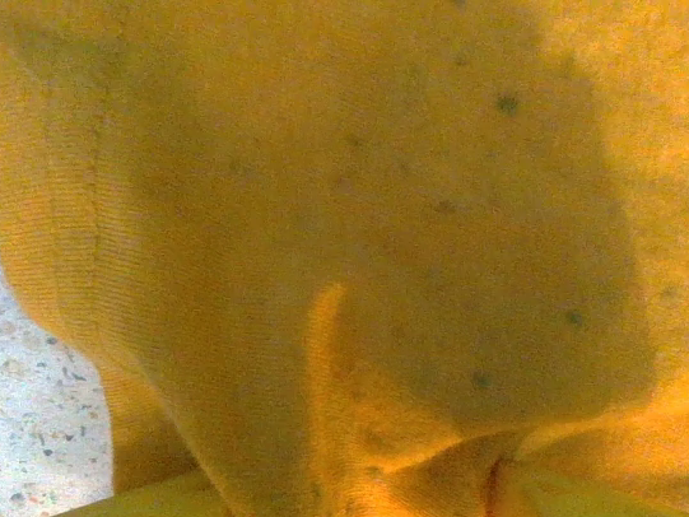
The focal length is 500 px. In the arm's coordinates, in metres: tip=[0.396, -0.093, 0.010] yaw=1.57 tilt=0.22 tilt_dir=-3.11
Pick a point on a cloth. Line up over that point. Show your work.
Cloth: pixel (381, 255)
Going straight down, the gripper lands at: (374, 487)
Error right in the picture ≈ 0.002 m
Error up in the picture ≈ 0.044 m
Picture right, in the arm's axes = (cos(yaw), sin(yaw)) = (cos(1.57), sin(1.57)) = (0.001, 1.000)
Picture up, in the arm's axes = (-sin(yaw), cos(yaw)) = (-1.000, 0.001)
Move = error right * picture right + error up * picture up = 0.002 * (0.001, 1.000) + 0.044 * (-1.000, 0.001) = (-0.044, 0.002) m
Goal = tip + move = (0.396, -0.093) + (-0.044, 0.002) = (0.352, -0.091) m
Length of the move = sqrt((-0.044)^2 + 0.002^2) = 0.044 m
Lined up to begin with (within 0.02 m)? 0.044 >= 0.02, so no
